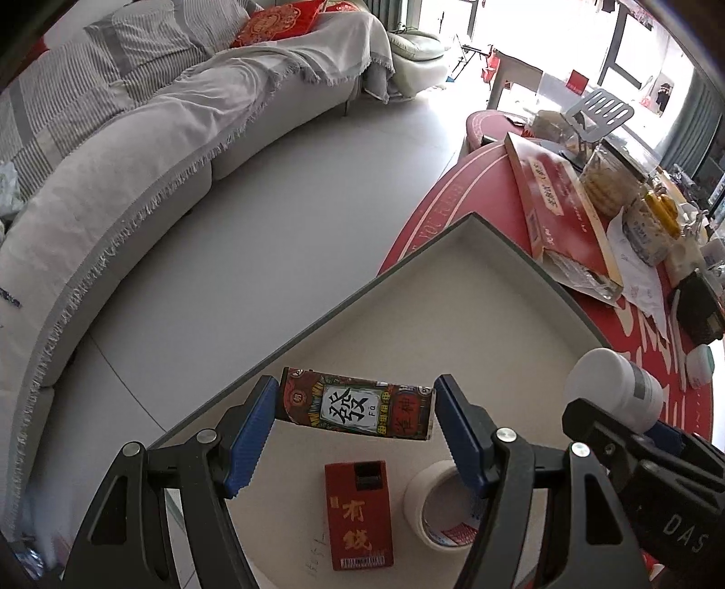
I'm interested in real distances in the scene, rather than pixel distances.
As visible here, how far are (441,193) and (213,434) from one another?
0.942 ft

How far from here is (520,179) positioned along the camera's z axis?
10.95 inches

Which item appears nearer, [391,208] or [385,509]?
[385,509]

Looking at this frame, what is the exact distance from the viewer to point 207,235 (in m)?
0.80

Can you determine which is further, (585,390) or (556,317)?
(556,317)

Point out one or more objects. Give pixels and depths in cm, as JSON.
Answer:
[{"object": "patterned card box", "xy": [357, 405], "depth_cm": 11.0}]

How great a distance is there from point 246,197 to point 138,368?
0.67 metres

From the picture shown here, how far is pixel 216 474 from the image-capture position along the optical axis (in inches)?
2.45

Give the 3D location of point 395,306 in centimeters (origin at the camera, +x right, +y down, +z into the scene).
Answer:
(2.8, -0.2, 19.6)

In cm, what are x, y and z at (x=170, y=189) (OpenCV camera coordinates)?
(-44.5, -28.8, 51.5)

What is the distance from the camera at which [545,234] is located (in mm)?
217

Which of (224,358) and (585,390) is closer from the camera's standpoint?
(585,390)

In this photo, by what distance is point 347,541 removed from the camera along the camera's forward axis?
0.11m

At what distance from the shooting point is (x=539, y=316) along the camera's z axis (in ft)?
0.64

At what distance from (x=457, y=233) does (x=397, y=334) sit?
0.318 feet

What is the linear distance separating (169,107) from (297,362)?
0.71m

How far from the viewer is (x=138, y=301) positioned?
0.67 m

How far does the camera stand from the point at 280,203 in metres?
0.87
